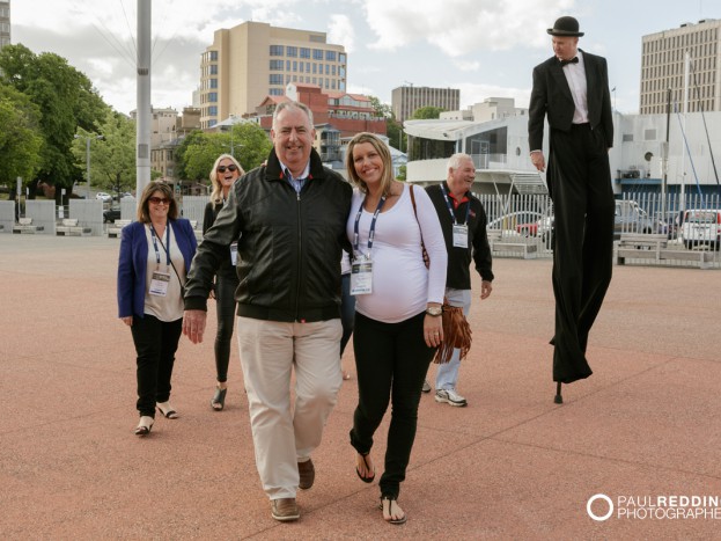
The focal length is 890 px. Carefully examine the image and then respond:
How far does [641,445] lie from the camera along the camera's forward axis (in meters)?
5.72

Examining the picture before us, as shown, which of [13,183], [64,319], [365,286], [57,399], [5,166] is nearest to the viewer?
[365,286]

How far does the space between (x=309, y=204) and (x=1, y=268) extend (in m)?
18.0

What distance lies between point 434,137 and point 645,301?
6488 cm

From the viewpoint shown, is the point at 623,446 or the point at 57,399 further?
the point at 57,399

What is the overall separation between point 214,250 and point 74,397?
10.3 ft

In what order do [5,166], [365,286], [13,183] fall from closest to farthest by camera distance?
[365,286]
[5,166]
[13,183]

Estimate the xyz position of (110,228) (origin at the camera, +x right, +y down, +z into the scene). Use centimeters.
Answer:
(-1123, -187, 4002)

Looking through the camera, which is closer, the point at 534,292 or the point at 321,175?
the point at 321,175

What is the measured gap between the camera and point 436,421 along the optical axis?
641cm

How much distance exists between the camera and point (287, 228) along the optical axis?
4387 millimetres

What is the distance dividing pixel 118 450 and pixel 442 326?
2380 mm

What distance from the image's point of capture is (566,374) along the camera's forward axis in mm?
6746

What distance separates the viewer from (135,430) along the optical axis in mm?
6052

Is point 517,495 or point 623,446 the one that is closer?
point 517,495

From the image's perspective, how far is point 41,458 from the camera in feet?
17.8

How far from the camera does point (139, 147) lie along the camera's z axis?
14.6 m

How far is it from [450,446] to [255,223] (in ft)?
7.13

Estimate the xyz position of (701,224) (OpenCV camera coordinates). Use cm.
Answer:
(914, -124, 2405)

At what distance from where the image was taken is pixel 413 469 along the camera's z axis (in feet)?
17.1

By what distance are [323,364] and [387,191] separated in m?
0.93

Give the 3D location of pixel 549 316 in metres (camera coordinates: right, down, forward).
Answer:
(2.68, 0.66, 12.73)

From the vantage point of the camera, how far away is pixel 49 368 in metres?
8.30
